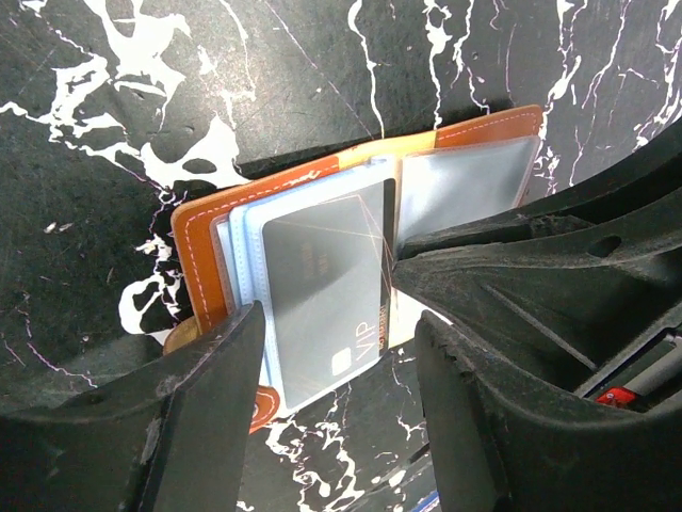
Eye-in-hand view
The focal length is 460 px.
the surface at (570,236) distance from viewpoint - 144 mm
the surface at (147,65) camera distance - 117 mm
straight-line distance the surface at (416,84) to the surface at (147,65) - 91 mm
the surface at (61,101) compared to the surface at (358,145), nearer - The surface at (61,101)
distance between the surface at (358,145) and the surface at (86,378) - 118 mm
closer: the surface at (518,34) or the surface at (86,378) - The surface at (86,378)
